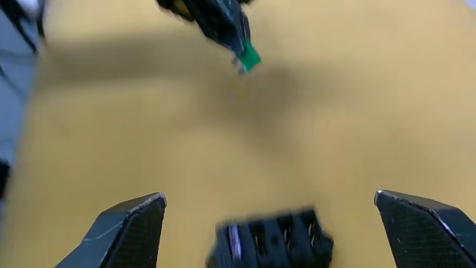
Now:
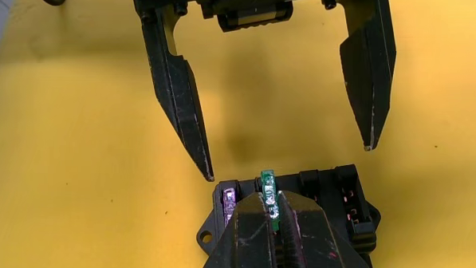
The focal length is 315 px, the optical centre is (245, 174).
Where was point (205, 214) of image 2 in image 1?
[209, 248]
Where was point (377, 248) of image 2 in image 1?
[333, 262]
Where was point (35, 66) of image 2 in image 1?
[59, 141]
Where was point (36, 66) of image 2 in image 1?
[60, 141]
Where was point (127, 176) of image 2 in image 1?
hidden
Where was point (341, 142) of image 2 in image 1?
[302, 189]
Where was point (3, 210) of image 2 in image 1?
[46, 257]
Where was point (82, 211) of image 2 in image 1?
hidden
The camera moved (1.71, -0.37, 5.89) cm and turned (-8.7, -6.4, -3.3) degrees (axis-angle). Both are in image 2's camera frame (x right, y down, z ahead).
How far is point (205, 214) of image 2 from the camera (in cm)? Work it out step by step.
Match in image 1: (209, 248)
Lens distortion: small
Corrected for the turn = (209, 248) rotated by (8.7, 6.4, 3.3) degrees = (242, 197)
Disparity in x = 242 - 205 = 37 px
Pixels from centre = 242 - 245 = -3 px
Depth = (focal length × move right - pixels from centre × move ahead) / disparity = (315 × 1.71 - (-3) × 5.89) / 37 = (538.65 - (-17.67)) / 37 = 556.32 / 37 = 15.0 cm
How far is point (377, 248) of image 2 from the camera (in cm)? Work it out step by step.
Match in image 1: (333, 262)
Lens distortion: small
Corrected for the turn = (333, 262) rotated by (8.7, 6.4, 3.3) degrees = (365, 220)
Disparity in y = 220 - 248 = -28 px
Pixels from centre = 220 - 174 = 46 px
Depth = (focal length × move down - pixels from centre × move ahead) / disparity = (315 × (-0.37) - 46 × 5.89) / (-28) = (-116.55 - 270.94) / (-28) = -387.49 / (-28) = 13.8 cm
